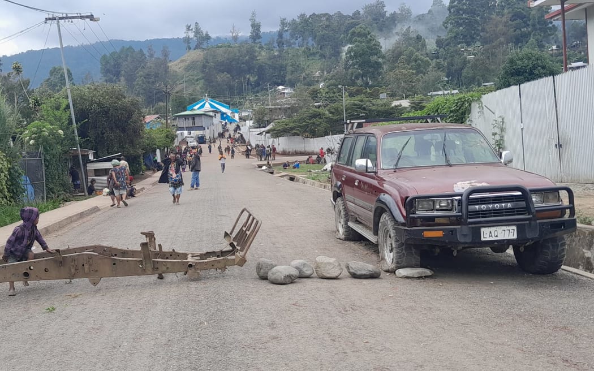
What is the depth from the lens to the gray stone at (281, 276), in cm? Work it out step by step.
Edge pixels: (267, 275), (298, 275)
True span across the line of sight: about 37.9 cm
Span in the image = 298 - 267 = 31 px
Focal length: about 580 px
Distance = focal length * true span / span in the image = 580 * 37.9 / 31 = 709.1 cm
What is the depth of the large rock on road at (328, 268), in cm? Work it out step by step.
Edge pixels: (314, 267), (342, 267)
True span across the line of sight: about 34.5 cm
Span in the image = 342 - 314 = 28 px
Distance = focal length * true span / span in the image = 580 * 34.5 / 28 = 714.6 cm
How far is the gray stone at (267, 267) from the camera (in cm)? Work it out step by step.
Edge pixels: (271, 260), (258, 278)
True span across the line of sight: about 27.5 cm
Span in the image = sqrt((271 - 258)^2 + (278 - 260)^2) = 22 px
Distance = focal length * true span / span in the image = 580 * 27.5 / 22 = 725.0 cm
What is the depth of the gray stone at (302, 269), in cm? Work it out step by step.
Edge pixels: (290, 265), (312, 265)
True span across the line of sight: about 28.6 cm
Span in the image = 312 - 290 = 22 px
Distance = focal length * true span / span in the image = 580 * 28.6 / 22 = 754.0 cm
